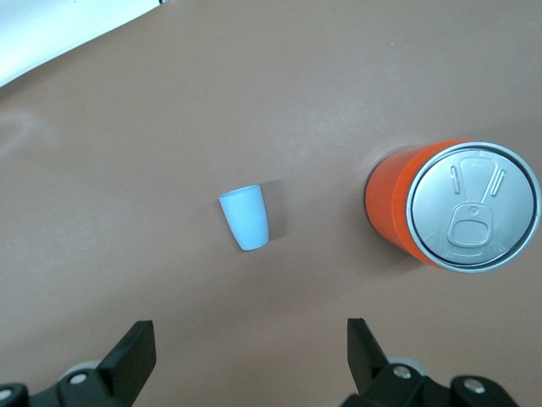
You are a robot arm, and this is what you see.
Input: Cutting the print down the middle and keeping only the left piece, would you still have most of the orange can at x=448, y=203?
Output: no
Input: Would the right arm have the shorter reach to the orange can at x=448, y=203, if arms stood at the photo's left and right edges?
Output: yes
